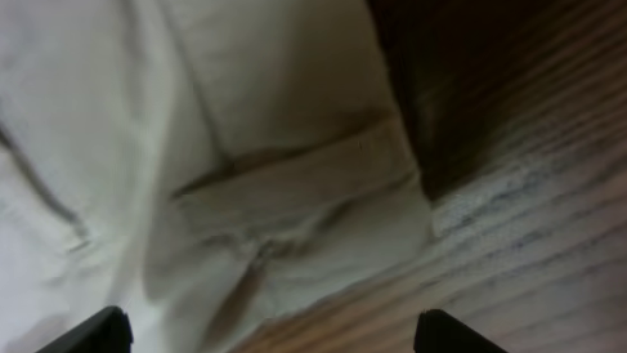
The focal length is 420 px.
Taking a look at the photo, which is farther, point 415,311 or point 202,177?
point 415,311

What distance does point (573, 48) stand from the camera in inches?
3.55

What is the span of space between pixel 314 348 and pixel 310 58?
107 millimetres

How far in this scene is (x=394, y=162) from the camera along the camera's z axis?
0.350 feet

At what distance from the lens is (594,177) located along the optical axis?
103mm

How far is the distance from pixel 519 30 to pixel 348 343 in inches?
4.37

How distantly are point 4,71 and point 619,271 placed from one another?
173 mm

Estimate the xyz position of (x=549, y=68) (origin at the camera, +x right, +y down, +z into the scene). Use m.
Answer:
(0.049, -0.023, 0.093)

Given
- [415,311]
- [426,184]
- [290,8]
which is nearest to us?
[290,8]

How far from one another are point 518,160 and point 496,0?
3.8 centimetres

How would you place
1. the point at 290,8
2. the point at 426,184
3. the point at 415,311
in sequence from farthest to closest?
1. the point at 415,311
2. the point at 426,184
3. the point at 290,8

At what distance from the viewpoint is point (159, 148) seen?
10.9 centimetres

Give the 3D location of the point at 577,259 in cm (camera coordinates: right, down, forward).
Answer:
(6.9, 2.2, 11.6)

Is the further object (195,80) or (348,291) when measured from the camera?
(348,291)

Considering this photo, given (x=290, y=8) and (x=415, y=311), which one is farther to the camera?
(x=415, y=311)

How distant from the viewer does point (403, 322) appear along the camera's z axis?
13.9 cm

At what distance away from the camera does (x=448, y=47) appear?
0.094 metres

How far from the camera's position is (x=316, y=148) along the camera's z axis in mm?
107

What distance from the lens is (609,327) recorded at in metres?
0.126

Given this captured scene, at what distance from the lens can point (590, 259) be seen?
0.378 feet

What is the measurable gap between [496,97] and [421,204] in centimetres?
3.2

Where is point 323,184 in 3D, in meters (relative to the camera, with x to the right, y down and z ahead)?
(0.002, 0.002, 0.108)
